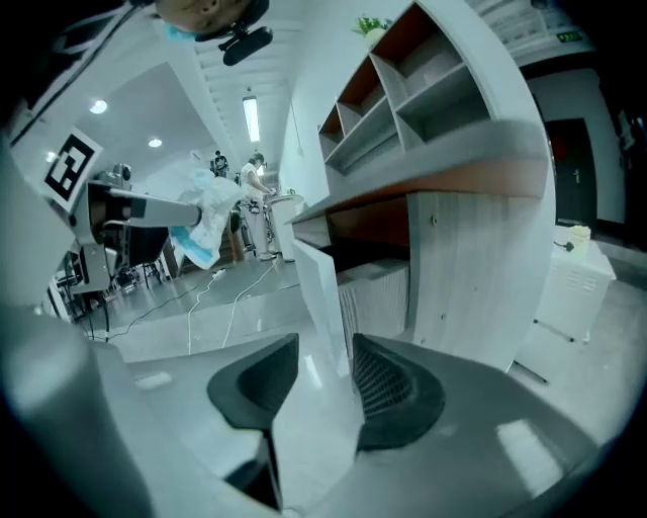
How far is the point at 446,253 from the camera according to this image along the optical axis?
117mm

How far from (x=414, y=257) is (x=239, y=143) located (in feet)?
14.383

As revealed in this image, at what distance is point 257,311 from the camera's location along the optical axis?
0.984m

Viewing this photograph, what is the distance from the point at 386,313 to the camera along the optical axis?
0.399ft

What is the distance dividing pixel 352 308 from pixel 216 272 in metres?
2.310

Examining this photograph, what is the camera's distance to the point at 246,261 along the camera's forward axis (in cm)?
246.6

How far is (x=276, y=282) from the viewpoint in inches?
47.85

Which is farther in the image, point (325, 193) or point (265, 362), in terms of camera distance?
point (325, 193)

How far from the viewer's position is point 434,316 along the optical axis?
5.11 inches

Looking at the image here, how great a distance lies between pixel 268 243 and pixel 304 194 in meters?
0.948

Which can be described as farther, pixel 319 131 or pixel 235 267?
pixel 235 267

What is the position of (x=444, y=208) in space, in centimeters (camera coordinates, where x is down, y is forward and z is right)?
(-4.2, 10.7, 10.2)

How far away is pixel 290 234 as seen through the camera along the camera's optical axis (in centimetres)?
187.6

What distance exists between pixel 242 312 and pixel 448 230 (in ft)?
3.789

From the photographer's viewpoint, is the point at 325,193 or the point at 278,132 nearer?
the point at 325,193

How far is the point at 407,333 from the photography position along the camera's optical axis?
0.441 feet

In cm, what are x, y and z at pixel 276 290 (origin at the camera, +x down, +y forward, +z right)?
(23.6, 104.9, -34.1)

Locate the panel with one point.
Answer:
(321, 293)
